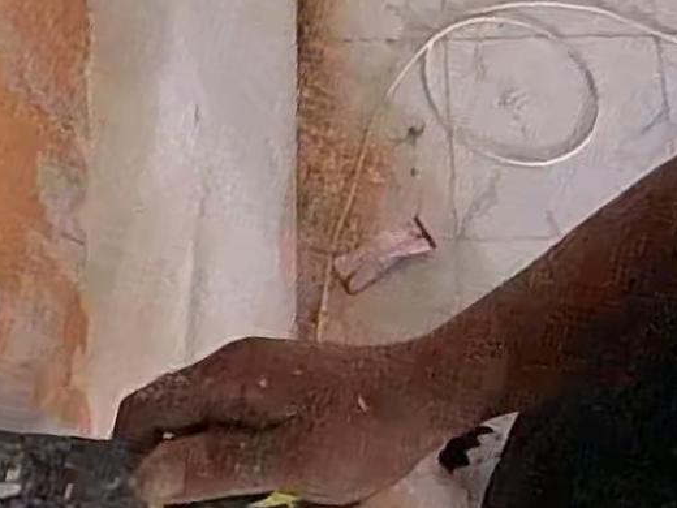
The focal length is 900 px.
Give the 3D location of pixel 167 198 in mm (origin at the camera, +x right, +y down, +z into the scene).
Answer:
(-241, -78, 1286)

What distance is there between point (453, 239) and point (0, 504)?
127.1cm

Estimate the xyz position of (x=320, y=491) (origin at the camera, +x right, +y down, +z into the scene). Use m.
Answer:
(-0.007, 0.092, 0.349)

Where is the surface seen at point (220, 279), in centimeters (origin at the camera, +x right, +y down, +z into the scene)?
(-17.4, 3.8, 134.3)

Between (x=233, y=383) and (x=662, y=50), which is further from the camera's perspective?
(x=662, y=50)

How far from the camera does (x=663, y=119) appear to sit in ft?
5.158

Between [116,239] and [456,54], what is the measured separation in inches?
28.86

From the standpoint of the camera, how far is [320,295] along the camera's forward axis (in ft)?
4.899

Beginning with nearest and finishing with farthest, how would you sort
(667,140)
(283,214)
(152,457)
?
(152,457), (283,214), (667,140)

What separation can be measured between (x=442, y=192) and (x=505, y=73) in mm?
265

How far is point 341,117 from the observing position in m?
1.598

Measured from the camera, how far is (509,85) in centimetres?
163.3

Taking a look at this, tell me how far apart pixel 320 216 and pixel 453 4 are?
1.689 ft

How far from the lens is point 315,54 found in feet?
5.353

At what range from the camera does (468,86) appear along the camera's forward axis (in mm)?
1633

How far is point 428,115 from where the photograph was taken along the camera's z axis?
1615 millimetres

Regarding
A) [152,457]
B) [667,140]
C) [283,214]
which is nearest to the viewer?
[152,457]

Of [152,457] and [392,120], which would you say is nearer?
[152,457]

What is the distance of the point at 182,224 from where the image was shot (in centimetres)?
130.7

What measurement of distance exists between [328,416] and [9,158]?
0.169 metres

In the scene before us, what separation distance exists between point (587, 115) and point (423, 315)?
0.474m

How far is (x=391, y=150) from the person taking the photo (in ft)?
5.212

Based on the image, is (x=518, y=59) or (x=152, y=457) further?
(x=518, y=59)
